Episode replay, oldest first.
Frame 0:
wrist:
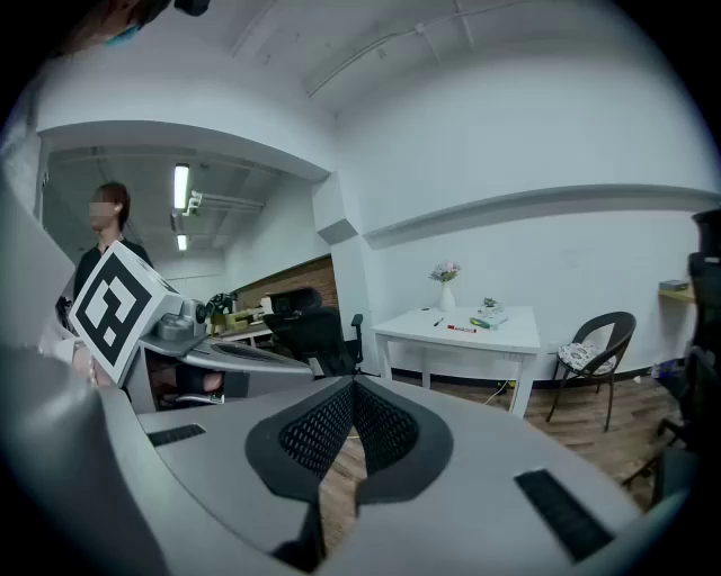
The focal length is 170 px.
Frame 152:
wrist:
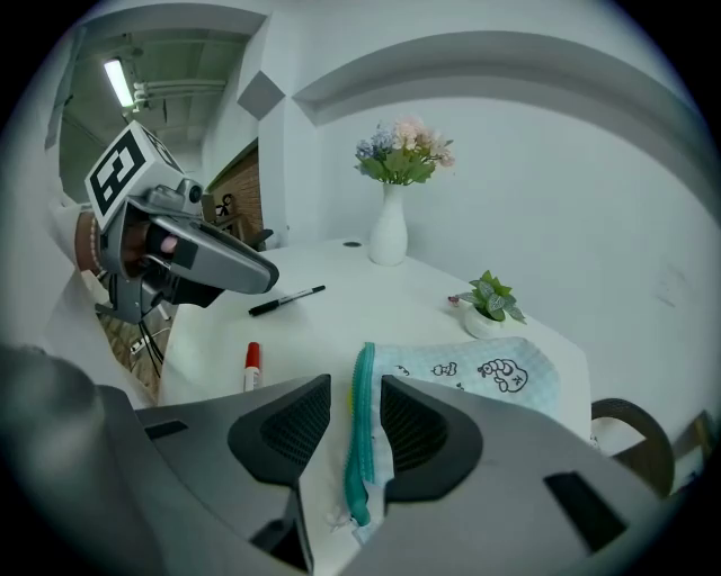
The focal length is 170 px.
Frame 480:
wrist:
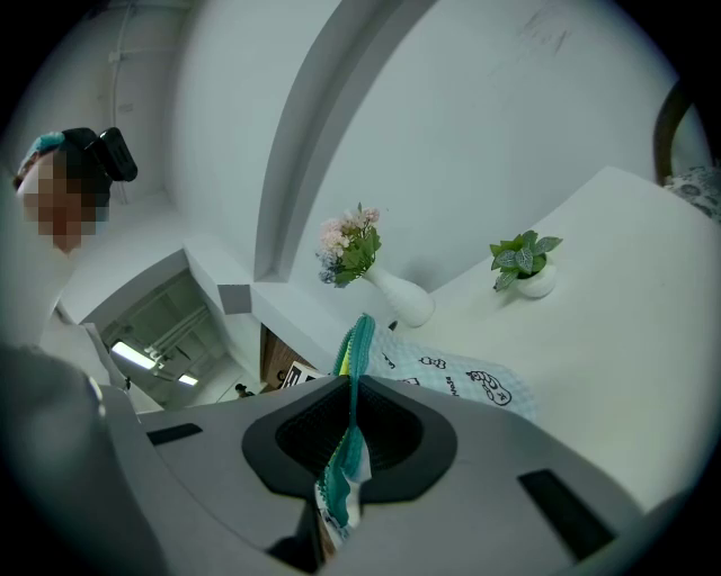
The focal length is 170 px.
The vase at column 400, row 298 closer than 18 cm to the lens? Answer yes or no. No.
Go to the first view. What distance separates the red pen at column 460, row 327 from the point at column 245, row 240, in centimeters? 406.5 cm.
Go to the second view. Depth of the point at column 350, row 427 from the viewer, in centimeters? 12.9 cm.
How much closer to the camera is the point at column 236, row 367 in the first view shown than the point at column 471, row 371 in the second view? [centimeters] 3.4 cm.
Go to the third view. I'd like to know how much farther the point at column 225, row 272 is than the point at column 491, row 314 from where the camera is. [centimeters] 65.7 cm.
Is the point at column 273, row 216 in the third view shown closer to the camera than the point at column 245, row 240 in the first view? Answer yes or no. Yes.
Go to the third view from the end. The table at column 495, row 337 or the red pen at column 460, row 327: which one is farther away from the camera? The red pen.
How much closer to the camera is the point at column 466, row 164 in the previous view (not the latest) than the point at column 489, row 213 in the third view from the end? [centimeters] 58.6 cm.
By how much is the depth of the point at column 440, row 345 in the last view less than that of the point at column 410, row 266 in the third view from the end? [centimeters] 110.7 cm.
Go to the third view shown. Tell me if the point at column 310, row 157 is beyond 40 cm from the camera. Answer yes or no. Yes.
